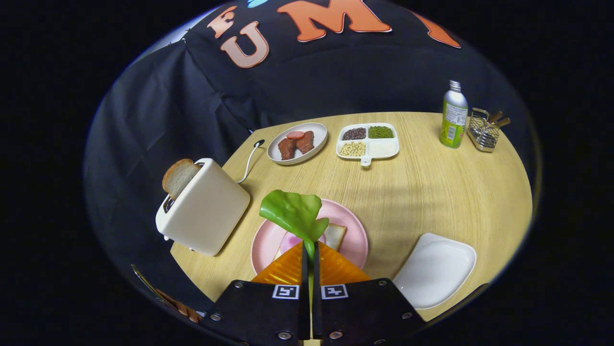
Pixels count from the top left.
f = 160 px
What's the camera's distance to the pink plate, in millimetres? No need to be exact. Tell me briefly. It's about 228 millimeters away.
distance from camera to the bread slice at pixel [179, 177], in millimetres? No need to be exact. Tell me briefly. Roughly 230 millimeters.
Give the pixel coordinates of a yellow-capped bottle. I'd need a view that shows the yellow-capped bottle, and this one doesn't.
Range to point [386, 196], in millimetres? No need to be exact. Tell me briefly. Point [386, 196] sits about 275 millimeters away.
At what distance from the camera does point [416, 94] appear, in millimetres? No need to be exact. Tell me briefly. Somewhere near 423 millimeters.
